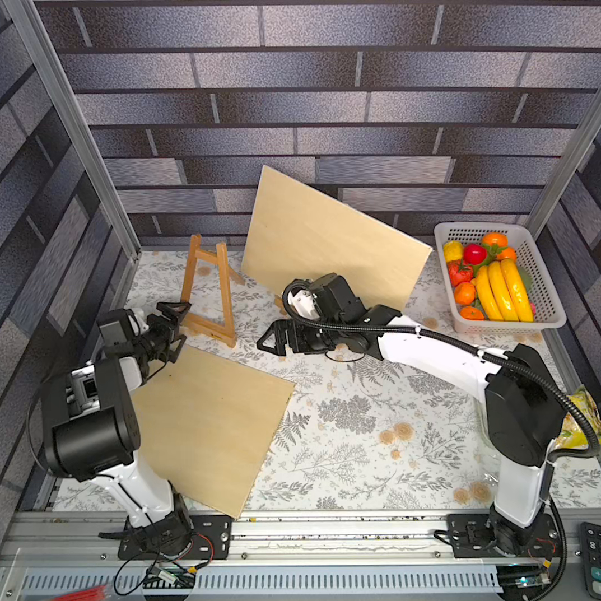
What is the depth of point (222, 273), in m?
0.924
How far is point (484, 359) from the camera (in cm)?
52.3
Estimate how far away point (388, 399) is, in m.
0.935
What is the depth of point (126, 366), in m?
0.674
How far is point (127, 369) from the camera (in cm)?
67.0
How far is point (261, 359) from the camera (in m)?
1.001
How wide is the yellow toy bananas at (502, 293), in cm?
10.5
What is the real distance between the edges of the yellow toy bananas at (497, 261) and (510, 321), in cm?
15.5
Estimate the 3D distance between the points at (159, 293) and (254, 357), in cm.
34.6
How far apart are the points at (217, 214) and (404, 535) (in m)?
0.915
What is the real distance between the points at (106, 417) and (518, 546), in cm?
66.8
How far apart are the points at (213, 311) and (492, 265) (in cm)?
74.6
